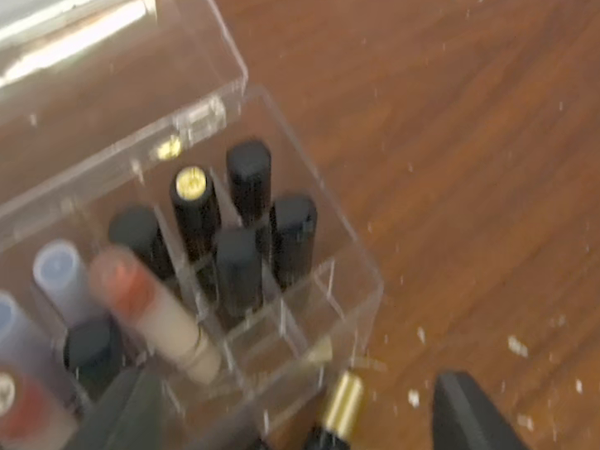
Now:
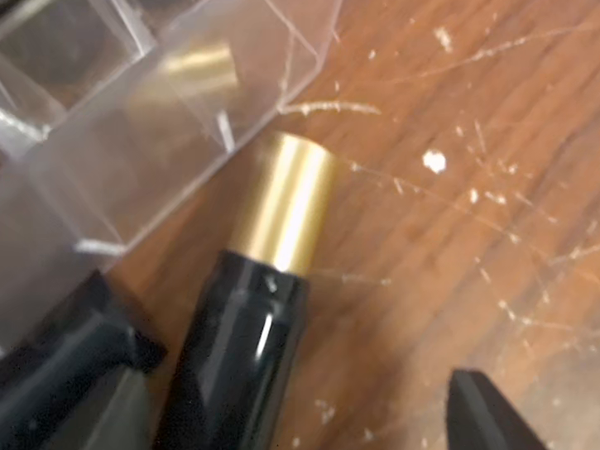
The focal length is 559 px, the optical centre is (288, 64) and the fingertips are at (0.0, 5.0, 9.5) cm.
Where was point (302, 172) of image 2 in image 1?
[350, 390]
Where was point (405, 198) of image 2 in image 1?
[398, 415]
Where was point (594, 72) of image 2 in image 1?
[496, 361]
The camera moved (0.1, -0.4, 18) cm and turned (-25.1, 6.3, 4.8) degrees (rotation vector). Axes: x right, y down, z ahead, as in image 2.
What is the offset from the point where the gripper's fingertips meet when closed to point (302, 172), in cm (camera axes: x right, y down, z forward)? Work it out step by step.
In image 1: (350, 390)
Lens distortion: small, but non-square pixels can throw off triangulation
Depth by eye ≈ 10.9 cm
Right of the camera = (x - centre x) · depth / focal length = (302 - 288) · 10.9 / 559 = 0.3 cm
Down from the camera = (y - centre y) · depth / focal length = (172 - 64) · 10.9 / 559 = 2.1 cm
Offset = (right, down, depth) - fingertips = (0.3, 2.1, 10.9) - (0.0, 5.0, 9.5) = (0.3, -2.9, 1.4) cm
Between the fingers? no
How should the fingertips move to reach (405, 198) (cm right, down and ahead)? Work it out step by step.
In image 1: (398, 415)
Lens distortion: small, but non-square pixels can throw off triangulation
Depth by eye ≈ 12.4 cm
Right of the camera ≈ 2.6 cm
Down from the camera ≈ 2.8 cm
Offset = (right, down, depth) - fingertips = (2.6, 2.8, 12.4) - (0.0, 5.0, 9.5) = (2.6, -2.2, 2.9) cm
Between the fingers? no
